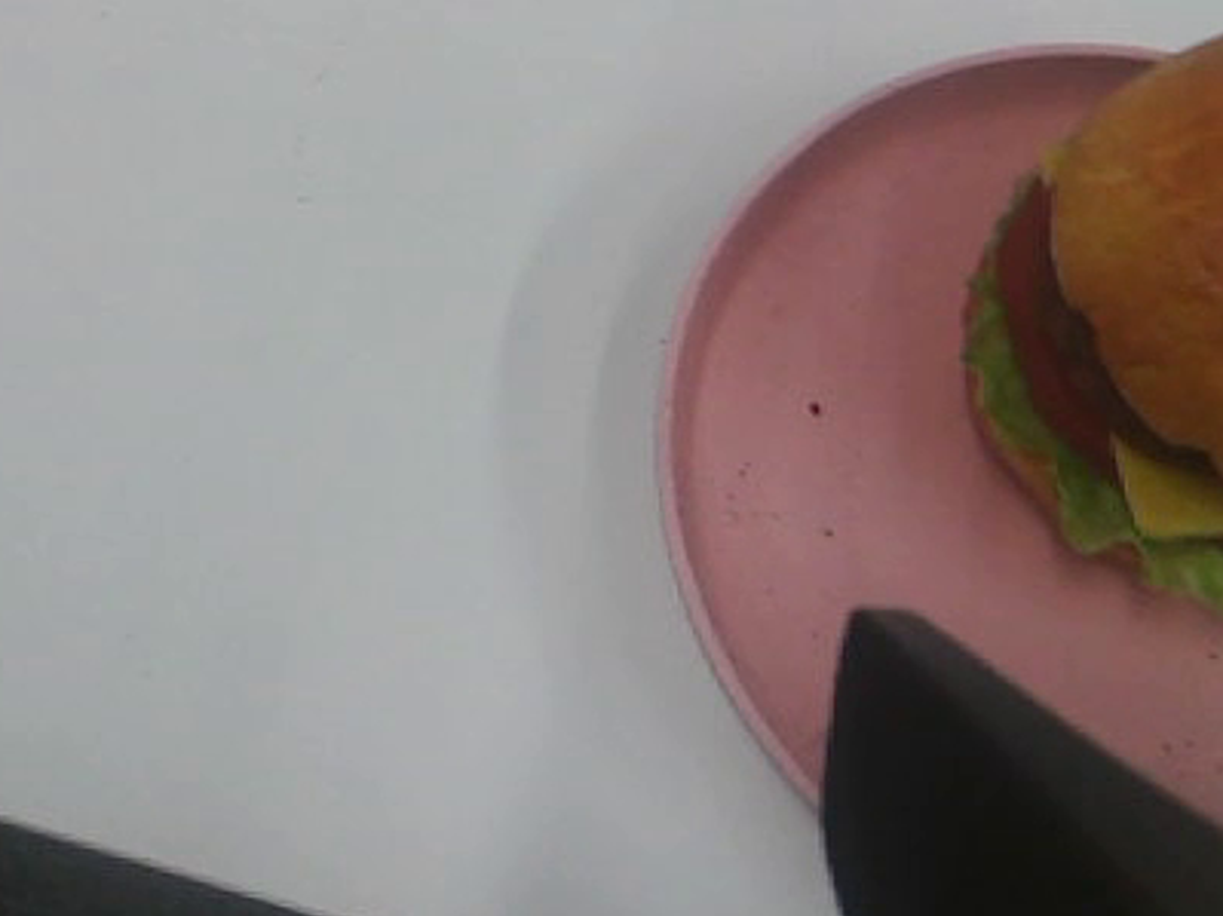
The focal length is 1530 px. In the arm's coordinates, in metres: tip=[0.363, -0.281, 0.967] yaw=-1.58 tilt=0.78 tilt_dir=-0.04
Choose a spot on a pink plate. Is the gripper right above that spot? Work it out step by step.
Pink plate: pixel (826, 461)
Going straight down, the gripper lands at: (341, 882)
Error right in the image ≈ 0.107 m
Error up in the image ≈ 0.087 m
Image right, in the arm's axes = (cos(yaw), sin(yaw)) = (cos(-1.58), sin(-1.58)) = (-0.009, -1.000)
Image up, in the arm's axes = (-sin(yaw), cos(yaw)) = (1.000, -0.009)
Move = error right * image right + error up * image up = 0.107 * (-0.009, -1.000) + 0.087 * (1.000, -0.009) = (0.086, -0.108) m
Goal = tip + move = (0.363, -0.281) + (0.086, -0.108) = (0.449, -0.389) m
Distance to move = sqrt(0.086^2 + (-0.108)^2) = 0.138 m
Lined up (within 0.02 m)? 0.138 >= 0.02, so no
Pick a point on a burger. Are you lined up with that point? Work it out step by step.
Burger: pixel (1209, 286)
Going straight down, the gripper lands at: (341, 882)
Error right in the image ≈ 0.156 m
Error up in the image ≈ 0.097 m
Image right, in the arm's axes = (cos(yaw), sin(yaw)) = (cos(-1.58), sin(-1.58)) = (-0.009, -1.000)
Image up, in the arm's axes = (-sin(yaw), cos(yaw)) = (1.000, -0.009)
Move = error right * image right + error up * image up = 0.156 * (-0.009, -1.000) + 0.097 * (1.000, -0.009) = (0.096, -0.157) m
Goal = tip + move = (0.363, -0.281) + (0.096, -0.157) = (0.459, -0.438) m
Distance to move = sqrt(0.096^2 + (-0.157)^2) = 0.184 m
Lined up (within 0.02 m)? 0.184 >= 0.02, so no
